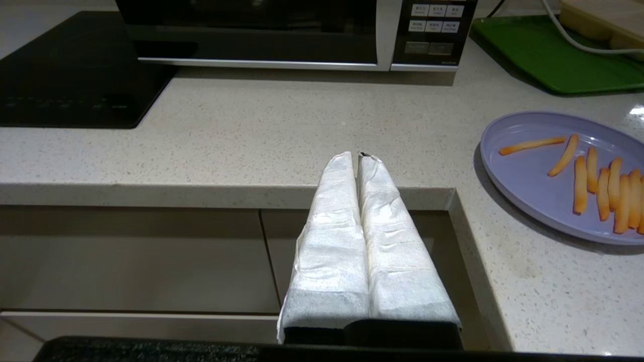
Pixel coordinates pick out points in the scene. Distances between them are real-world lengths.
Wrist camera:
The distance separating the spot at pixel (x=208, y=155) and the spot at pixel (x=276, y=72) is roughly 0.191 m.
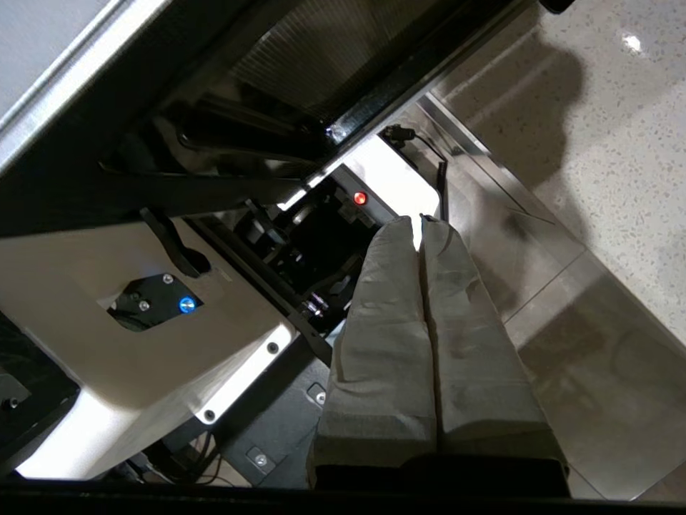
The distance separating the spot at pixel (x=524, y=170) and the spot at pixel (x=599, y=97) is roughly 0.072 m.
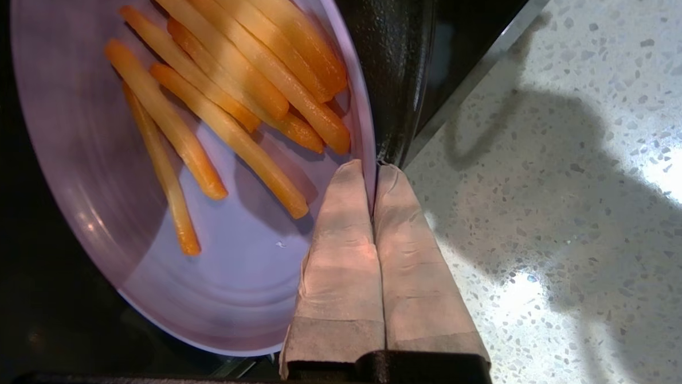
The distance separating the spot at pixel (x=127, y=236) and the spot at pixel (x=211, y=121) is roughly 0.086 m.
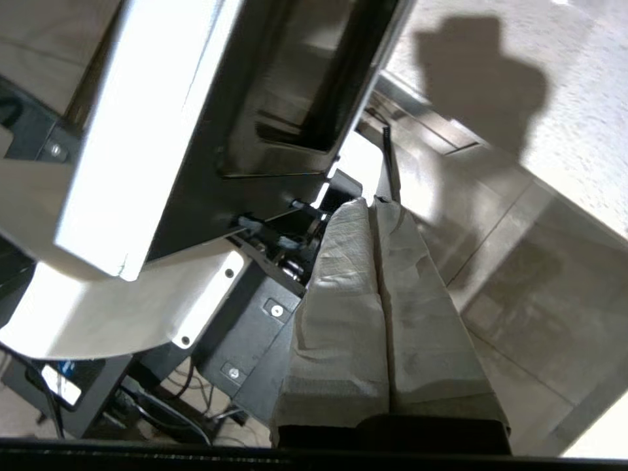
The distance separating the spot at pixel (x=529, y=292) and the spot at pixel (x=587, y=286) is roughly 0.049 m.
